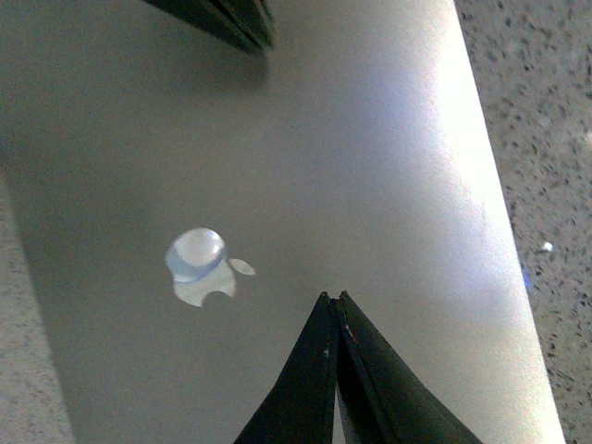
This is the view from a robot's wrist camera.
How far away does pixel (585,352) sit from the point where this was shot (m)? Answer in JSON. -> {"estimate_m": 0.113}
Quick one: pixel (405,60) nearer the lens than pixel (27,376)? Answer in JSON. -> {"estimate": true}
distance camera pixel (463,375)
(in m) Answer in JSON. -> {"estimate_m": 0.119}
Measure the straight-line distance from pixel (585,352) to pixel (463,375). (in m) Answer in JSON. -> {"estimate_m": 0.037}
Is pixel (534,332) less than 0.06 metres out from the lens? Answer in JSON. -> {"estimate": false}
